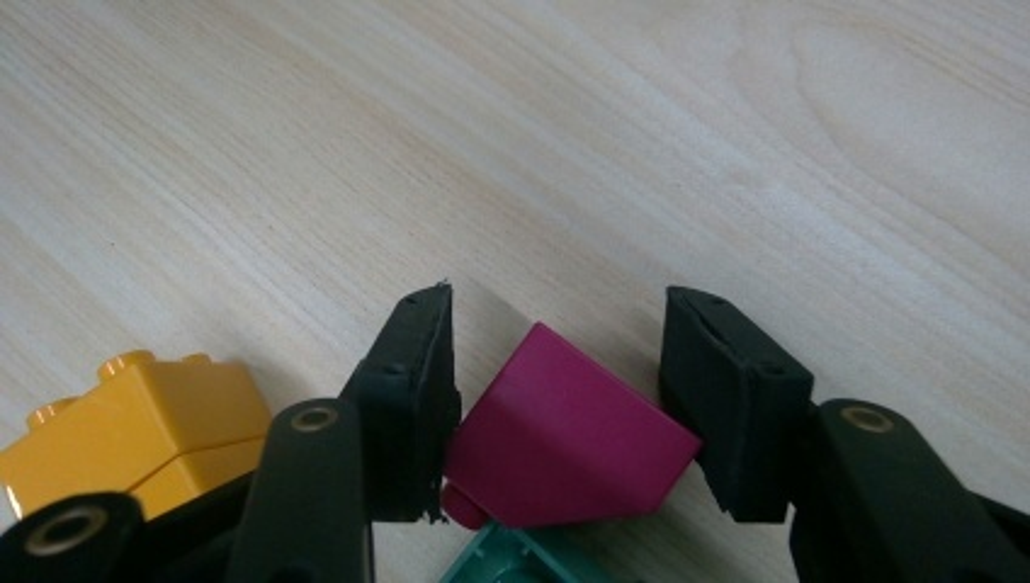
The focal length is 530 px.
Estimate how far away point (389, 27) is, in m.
0.134
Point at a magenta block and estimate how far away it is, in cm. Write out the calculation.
Location: (572, 438)
Opposite edges: (477, 405), (629, 514)
Apparent span = √((629 − 477)² + (514 − 405)²) = 187 px
True span ≈ 2.7 cm
Depth = focal length × true span ÷ apparent span = 530 × 2.7 ÷ 187 = 7.7 cm
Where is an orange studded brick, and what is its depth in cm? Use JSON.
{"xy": [142, 426], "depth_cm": 9.1}
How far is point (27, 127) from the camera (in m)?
0.142
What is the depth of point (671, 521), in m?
0.108
